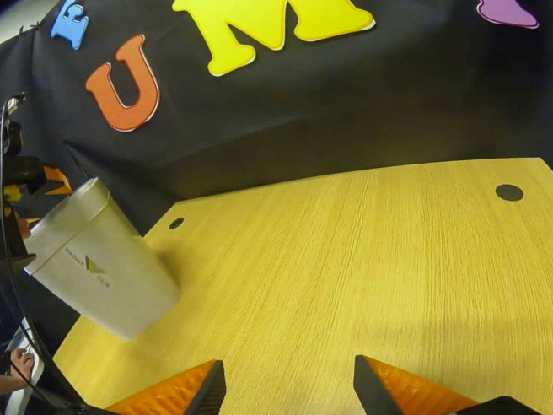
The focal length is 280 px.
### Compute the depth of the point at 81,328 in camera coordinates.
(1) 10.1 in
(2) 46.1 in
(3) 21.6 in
(3) 21.6 in

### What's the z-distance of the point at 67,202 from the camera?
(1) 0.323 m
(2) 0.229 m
(1) 0.323 m

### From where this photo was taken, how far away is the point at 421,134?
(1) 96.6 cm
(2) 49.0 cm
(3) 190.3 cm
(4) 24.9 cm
(2) 49.0 cm

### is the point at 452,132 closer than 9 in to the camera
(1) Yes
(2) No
(2) No

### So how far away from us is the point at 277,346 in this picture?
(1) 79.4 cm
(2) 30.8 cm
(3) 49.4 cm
(2) 30.8 cm

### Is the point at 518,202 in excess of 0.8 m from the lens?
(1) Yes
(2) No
(2) No

